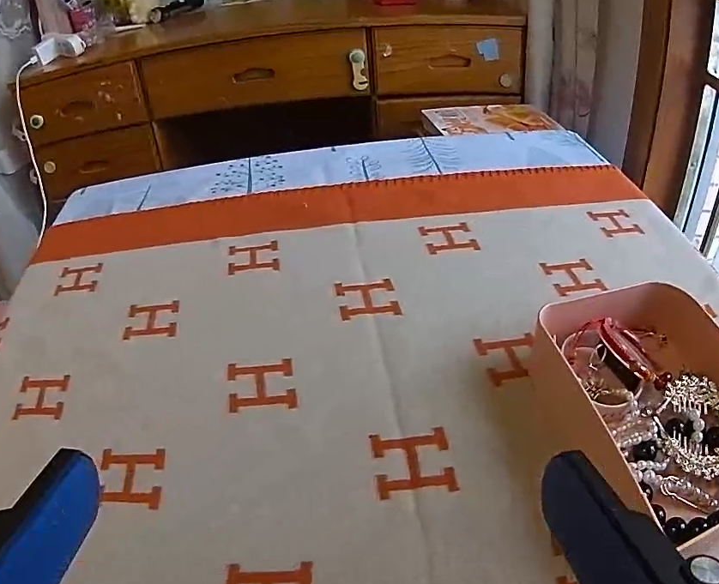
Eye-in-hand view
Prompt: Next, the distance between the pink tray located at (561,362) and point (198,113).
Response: 40.5 inches

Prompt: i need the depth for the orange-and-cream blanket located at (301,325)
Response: 15.4 inches

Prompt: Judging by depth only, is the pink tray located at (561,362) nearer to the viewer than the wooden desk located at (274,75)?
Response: yes

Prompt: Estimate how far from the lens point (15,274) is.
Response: 46.1 inches

